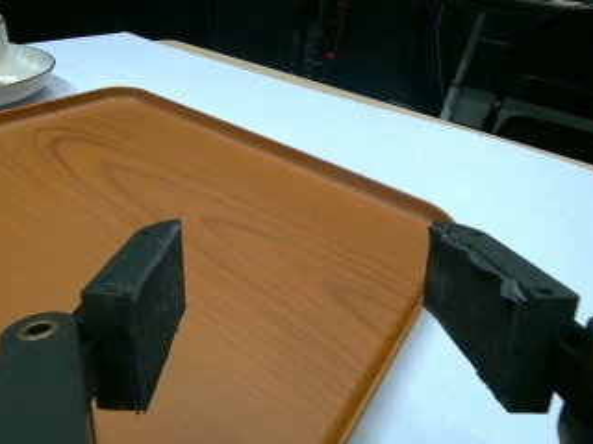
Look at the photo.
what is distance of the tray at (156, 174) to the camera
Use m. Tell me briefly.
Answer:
0.310 meters from the camera.
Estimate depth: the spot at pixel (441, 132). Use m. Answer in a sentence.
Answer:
The spot at pixel (441, 132) sits about 0.469 meters away.
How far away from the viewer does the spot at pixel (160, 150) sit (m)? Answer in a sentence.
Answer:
Its depth is about 0.343 meters.
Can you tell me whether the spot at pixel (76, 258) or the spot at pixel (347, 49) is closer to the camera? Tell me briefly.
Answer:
Going with the spot at pixel (76, 258).
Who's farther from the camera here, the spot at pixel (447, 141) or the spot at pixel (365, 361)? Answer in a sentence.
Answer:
The spot at pixel (447, 141) sits farther back.
